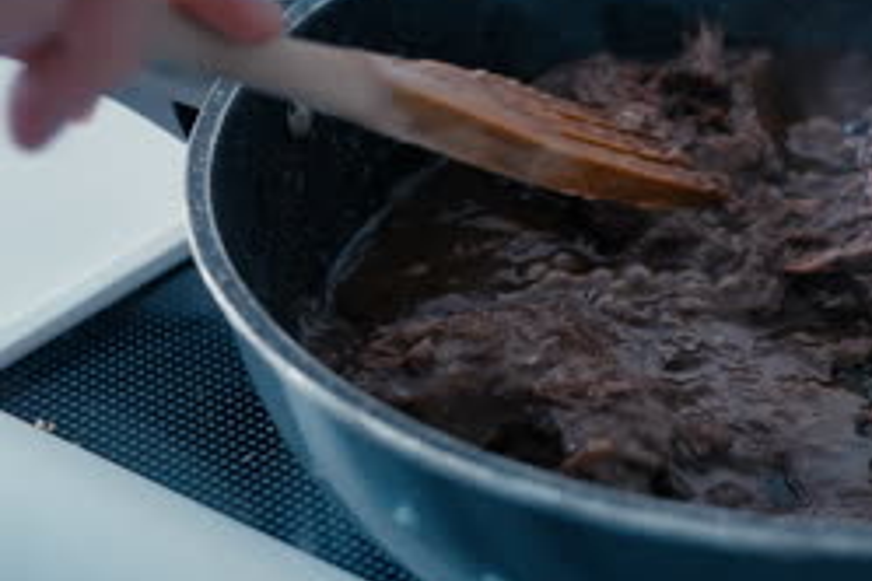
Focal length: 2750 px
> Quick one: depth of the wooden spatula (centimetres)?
55.2
